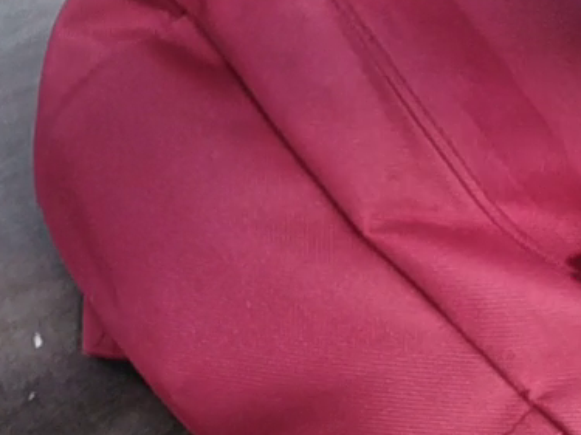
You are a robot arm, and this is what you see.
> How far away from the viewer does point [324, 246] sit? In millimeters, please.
around 124 mm
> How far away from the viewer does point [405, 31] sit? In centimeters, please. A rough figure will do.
around 12 cm
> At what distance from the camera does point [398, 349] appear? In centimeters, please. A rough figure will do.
around 11 cm
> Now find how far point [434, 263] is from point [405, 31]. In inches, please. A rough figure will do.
around 2 in
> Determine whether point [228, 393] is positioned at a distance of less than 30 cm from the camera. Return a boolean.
true
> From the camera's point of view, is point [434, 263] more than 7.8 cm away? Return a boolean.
true
